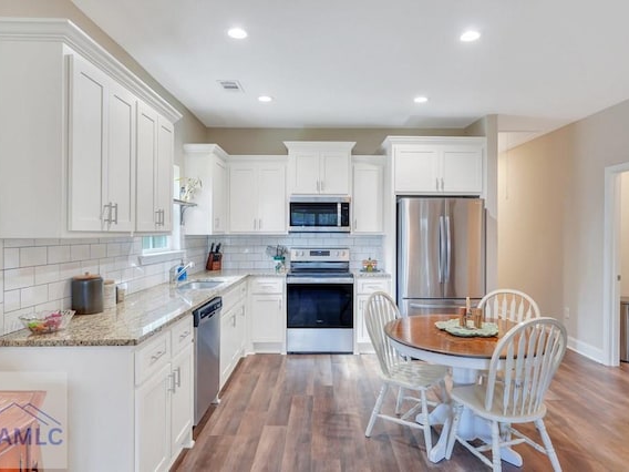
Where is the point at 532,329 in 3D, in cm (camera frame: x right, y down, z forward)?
(119, 51, 198)

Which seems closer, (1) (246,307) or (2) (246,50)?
(2) (246,50)

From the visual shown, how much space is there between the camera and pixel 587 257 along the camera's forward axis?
420 cm

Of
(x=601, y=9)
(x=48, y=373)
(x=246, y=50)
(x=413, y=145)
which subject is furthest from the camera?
(x=413, y=145)

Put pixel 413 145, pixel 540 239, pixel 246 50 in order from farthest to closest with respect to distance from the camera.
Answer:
pixel 540 239 → pixel 413 145 → pixel 246 50

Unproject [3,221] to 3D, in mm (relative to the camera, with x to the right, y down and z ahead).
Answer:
(-1464, -71, 1752)

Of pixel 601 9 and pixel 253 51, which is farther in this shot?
pixel 253 51

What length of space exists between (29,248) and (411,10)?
101 inches

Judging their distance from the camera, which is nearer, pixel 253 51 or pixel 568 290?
pixel 253 51

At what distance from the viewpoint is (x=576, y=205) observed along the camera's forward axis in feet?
14.4

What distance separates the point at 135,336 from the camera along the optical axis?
1758 millimetres

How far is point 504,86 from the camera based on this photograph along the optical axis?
3.37 meters

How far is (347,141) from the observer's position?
4844mm

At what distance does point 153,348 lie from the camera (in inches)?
75.4

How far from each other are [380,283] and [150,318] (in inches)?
107

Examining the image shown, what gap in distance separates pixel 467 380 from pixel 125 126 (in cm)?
277

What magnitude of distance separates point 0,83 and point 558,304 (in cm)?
575

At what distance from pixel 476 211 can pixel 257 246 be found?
271cm

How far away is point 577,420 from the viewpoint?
2.78 m

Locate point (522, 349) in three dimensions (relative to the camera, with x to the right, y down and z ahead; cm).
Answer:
(109, 60, 191)

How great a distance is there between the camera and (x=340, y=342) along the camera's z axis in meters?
4.25

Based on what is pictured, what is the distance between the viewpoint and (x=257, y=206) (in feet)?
15.0

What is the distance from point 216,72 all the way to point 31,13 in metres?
1.40
